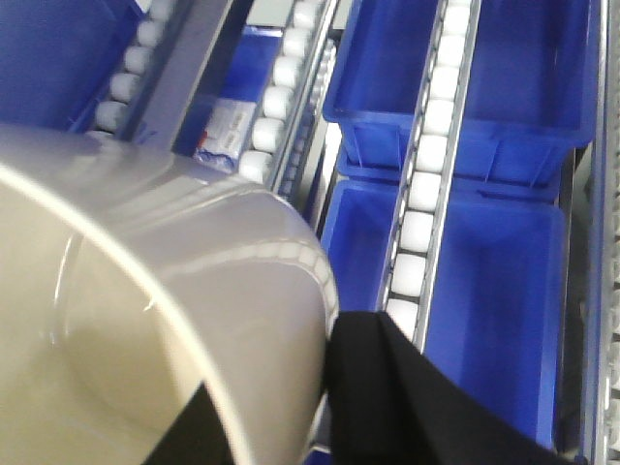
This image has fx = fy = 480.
| the bin located at [175, 292] depth (from camera) | 7 centimetres. |
| estimated depth of the point at [520, 280] | 79 centimetres. |
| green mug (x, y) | Not in this picture. |
